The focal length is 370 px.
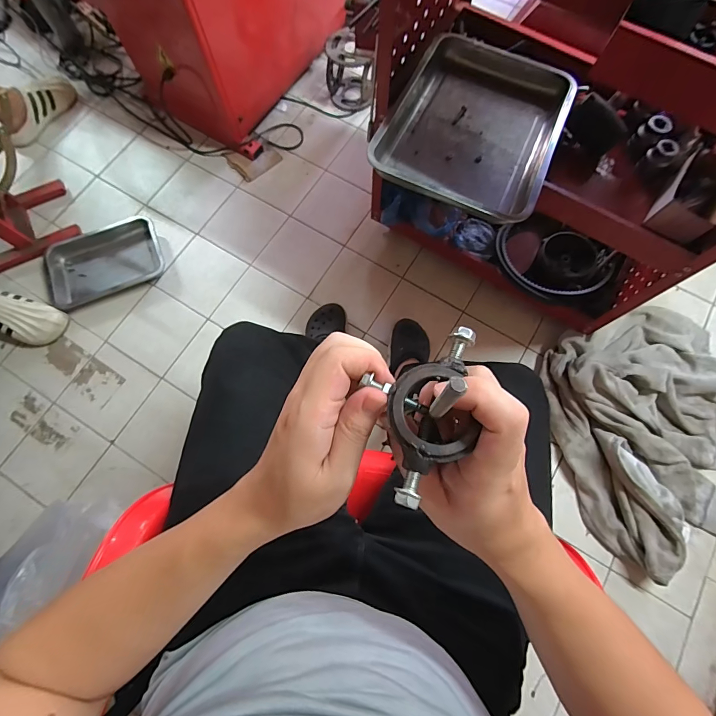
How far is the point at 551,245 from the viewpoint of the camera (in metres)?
0.924

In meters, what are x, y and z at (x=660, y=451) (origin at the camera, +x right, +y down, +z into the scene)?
(0.707, 0.218, 0.861)

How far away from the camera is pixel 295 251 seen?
3.509 ft

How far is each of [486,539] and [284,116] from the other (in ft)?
4.351

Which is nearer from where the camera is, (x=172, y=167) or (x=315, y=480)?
(x=315, y=480)

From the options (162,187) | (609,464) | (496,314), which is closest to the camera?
(609,464)

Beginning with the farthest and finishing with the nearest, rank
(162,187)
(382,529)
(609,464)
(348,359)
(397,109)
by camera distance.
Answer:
(162,187), (609,464), (397,109), (382,529), (348,359)

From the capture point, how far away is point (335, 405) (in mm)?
198

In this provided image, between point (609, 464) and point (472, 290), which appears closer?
point (609, 464)

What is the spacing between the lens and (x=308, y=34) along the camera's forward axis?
3.685 feet

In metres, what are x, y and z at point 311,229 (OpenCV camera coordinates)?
(-0.138, -0.378, 1.086)

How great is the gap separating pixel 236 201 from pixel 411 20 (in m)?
0.660

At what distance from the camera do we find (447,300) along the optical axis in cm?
103.1

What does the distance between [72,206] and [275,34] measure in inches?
30.47

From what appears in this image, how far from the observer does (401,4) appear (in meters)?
0.590

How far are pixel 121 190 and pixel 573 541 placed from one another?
61.68 inches

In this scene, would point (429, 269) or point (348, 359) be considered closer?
point (348, 359)

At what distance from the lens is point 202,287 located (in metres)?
1.042

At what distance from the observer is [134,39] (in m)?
0.948

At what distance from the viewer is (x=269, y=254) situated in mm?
1066

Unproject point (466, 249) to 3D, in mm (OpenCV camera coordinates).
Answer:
(280, -281, 952)

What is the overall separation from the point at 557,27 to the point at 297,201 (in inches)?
35.21

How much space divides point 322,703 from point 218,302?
3.095ft
